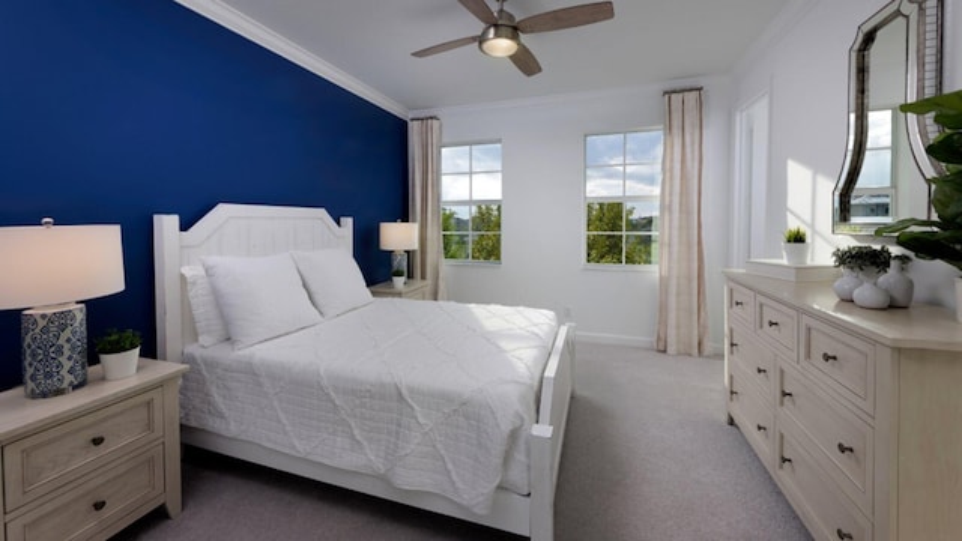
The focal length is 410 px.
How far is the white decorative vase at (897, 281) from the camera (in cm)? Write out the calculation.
Edge pixels: (895, 260), (895, 307)
Actual span ~ 16.9 cm
Apparent span = 307 - 260 = 47 px
Distance from the camera = focal length * actual span / apparent span = 410 * 16.9 / 47 = 147.4 cm
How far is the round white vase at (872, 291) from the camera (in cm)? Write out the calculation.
Edge pixels: (851, 296), (889, 296)
Actual span ~ 13.2 cm
Apparent span = 889 - 851 = 38 px
Distance from the camera = focal length * actual span / apparent span = 410 * 13.2 / 38 = 142.4 cm
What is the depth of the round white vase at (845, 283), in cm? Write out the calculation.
Edge pixels: (853, 271), (839, 299)
Actual span ~ 12.0 cm
Apparent span = sqrt((853 - 839)**2 + (299 - 271)**2) = 31 px
Distance from the camera = focal length * actual span / apparent span = 410 * 12.0 / 31 = 158.7 cm
